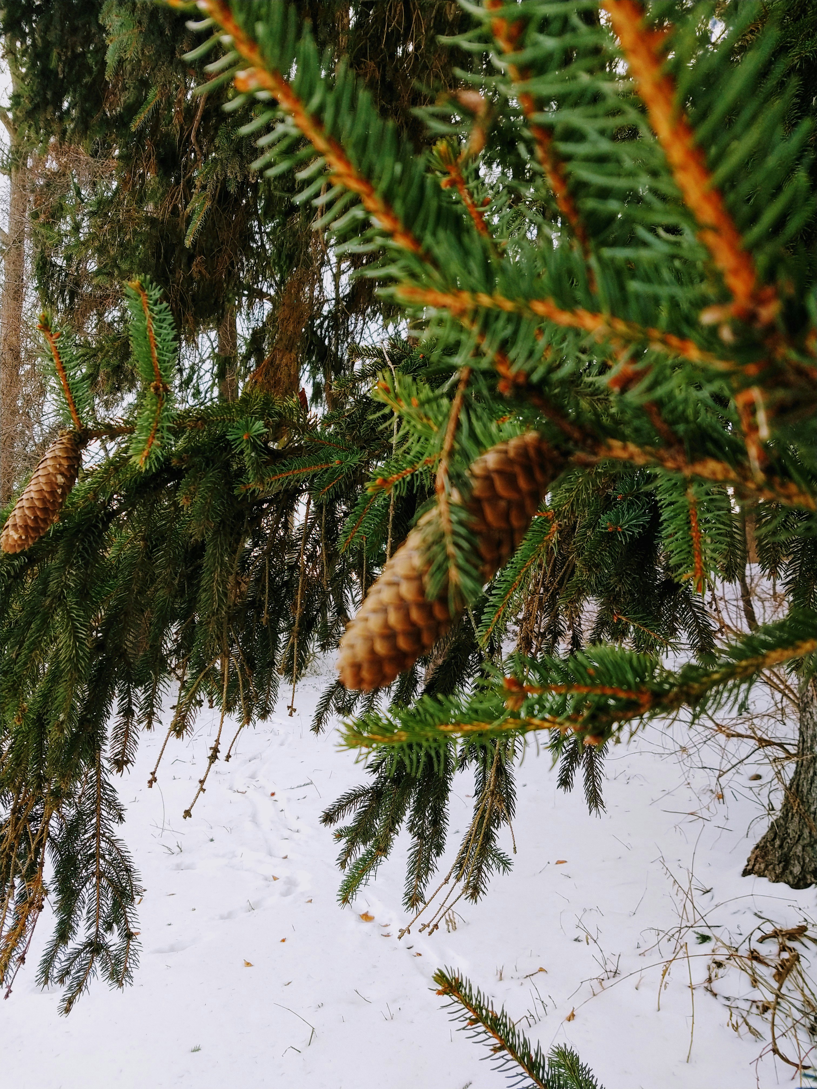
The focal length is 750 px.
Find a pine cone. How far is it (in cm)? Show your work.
Location: (407, 571)
Edges: (344, 684), (547, 444)
Span in the image = sqrt((547 - 344)**2 + (684 - 444)**2) = 314 px
Actual span ~ 12.2 cm
Distance = focal length * actual span / span in the image = 750 * 12.2 / 314 = 29.1 cm
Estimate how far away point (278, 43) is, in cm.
21.2
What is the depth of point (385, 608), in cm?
28.7
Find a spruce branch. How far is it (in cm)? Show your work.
Location: (563, 319)
Edges: (397, 286), (736, 365)
Span in the image = sqrt((736 - 397)**2 + (365 - 286)**2) = 348 px
Actual span ~ 10.7 cm
Distance = focal length * actual span / span in the image = 750 * 10.7 / 348 = 23.1 cm
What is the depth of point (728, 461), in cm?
27.3
